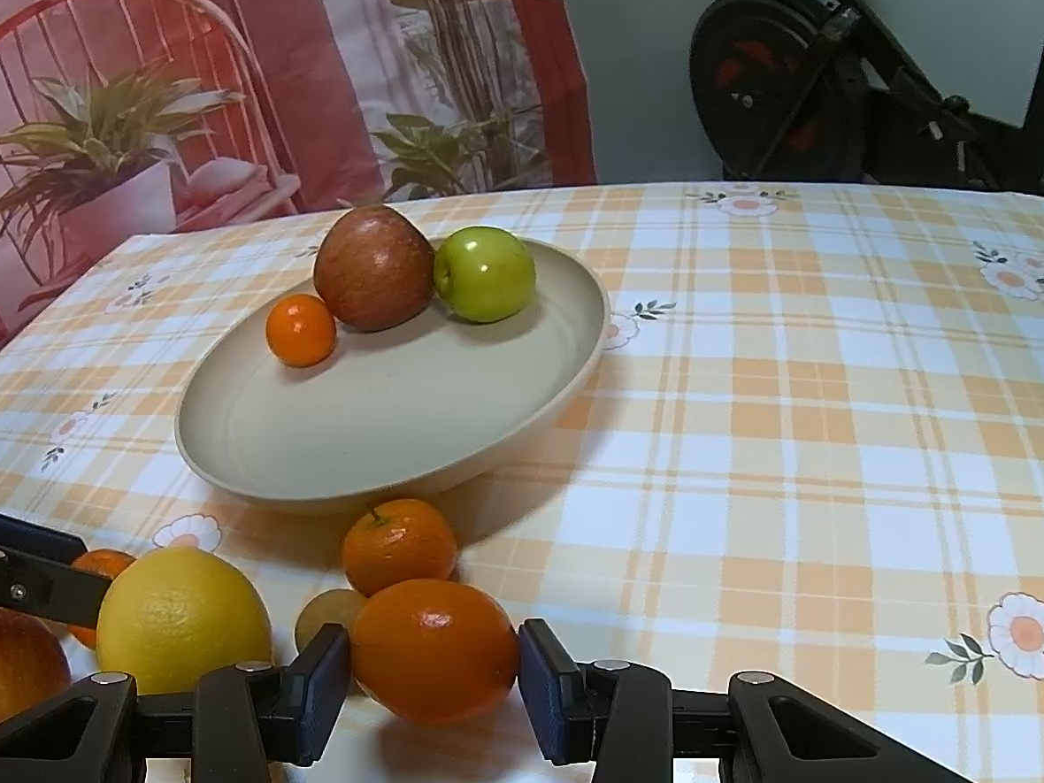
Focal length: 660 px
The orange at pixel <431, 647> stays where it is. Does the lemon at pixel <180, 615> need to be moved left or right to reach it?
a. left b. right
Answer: b
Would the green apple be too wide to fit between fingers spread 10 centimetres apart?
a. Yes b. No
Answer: b
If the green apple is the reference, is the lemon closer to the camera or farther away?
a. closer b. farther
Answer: a
